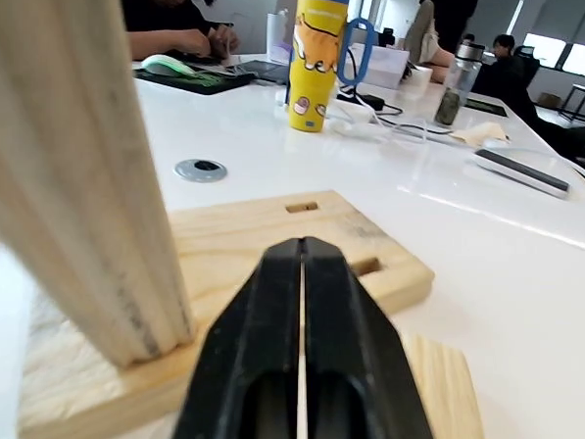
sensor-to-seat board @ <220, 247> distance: 20.4 centimetres
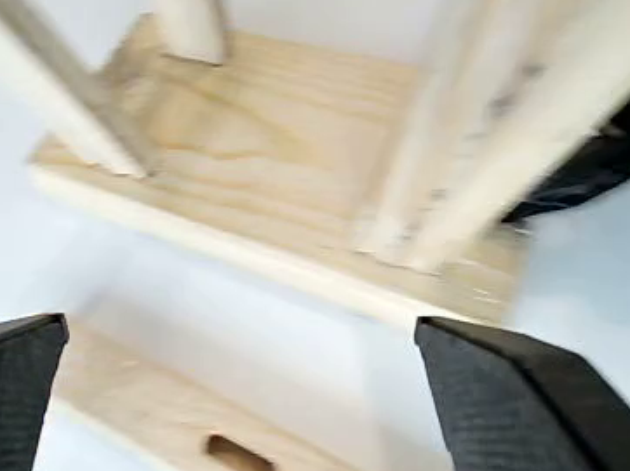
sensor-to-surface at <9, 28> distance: 14.9 centimetres
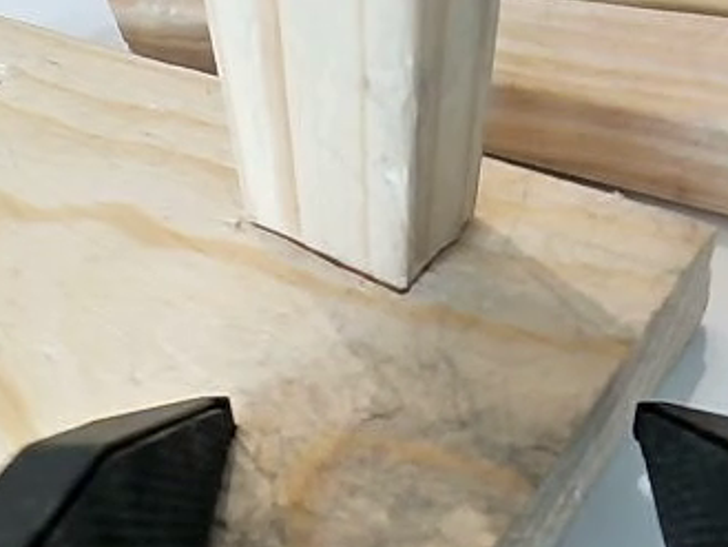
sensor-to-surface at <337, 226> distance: 11.6 centimetres
